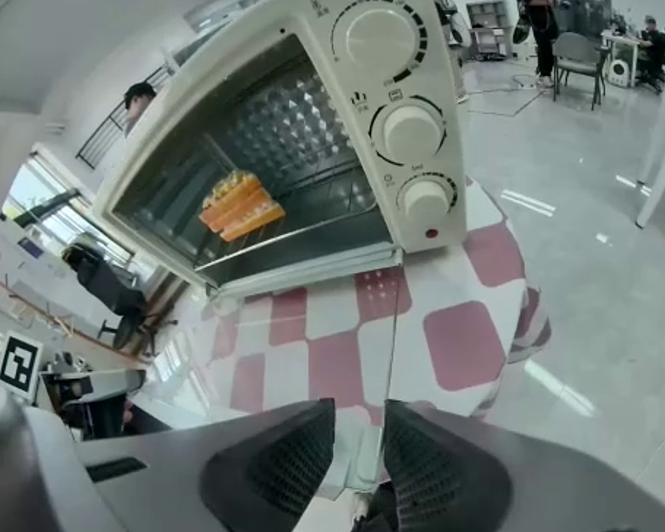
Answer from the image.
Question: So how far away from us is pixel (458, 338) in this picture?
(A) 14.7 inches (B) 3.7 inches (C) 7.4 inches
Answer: (C) 7.4 inches

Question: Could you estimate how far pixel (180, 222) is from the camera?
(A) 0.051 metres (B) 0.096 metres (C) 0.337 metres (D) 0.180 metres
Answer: (C) 0.337 metres

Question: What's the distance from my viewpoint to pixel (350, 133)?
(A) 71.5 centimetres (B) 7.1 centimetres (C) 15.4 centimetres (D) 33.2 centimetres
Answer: (C) 15.4 centimetres

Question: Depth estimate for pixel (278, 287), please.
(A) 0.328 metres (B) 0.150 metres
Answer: (A) 0.328 metres

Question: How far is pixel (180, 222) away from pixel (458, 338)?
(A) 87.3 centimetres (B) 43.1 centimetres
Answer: (B) 43.1 centimetres

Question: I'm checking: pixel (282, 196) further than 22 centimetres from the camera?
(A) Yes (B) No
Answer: (A) Yes

